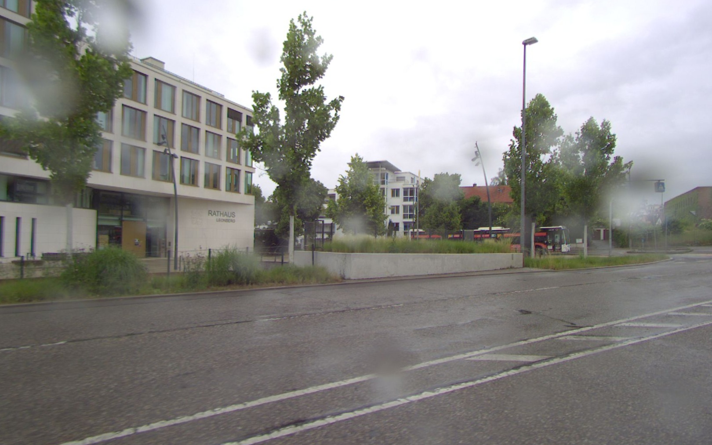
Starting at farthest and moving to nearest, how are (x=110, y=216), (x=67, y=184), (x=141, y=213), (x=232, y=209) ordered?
(x=232, y=209) > (x=141, y=213) > (x=110, y=216) > (x=67, y=184)

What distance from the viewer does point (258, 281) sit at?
11.2 meters

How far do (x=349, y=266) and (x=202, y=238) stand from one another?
38.5m

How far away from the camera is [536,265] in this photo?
18400 millimetres

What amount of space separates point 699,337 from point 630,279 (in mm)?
8614

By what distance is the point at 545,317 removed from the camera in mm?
7576

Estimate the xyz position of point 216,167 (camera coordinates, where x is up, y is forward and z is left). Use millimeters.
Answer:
(5883, 47689, 15612)

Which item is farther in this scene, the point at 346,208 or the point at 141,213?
the point at 141,213

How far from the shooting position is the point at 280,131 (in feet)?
40.6

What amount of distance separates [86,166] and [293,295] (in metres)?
5.53

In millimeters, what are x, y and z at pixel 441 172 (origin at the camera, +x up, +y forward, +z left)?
(7097, 64696, -12525)

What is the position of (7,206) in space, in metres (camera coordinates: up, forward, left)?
(1.11, 30.03, 24.91)

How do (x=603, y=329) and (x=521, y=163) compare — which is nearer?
(x=603, y=329)

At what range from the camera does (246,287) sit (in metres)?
10.6

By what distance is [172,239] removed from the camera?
4475cm

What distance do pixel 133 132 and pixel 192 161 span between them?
702cm

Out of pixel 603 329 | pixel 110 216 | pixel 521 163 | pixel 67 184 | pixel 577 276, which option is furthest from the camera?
pixel 110 216

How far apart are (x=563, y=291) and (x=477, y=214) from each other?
5340cm

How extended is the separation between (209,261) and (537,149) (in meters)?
16.1

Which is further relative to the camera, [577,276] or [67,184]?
[577,276]

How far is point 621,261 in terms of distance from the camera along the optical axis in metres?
22.1

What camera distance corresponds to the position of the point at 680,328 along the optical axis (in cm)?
700

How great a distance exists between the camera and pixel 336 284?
11982mm
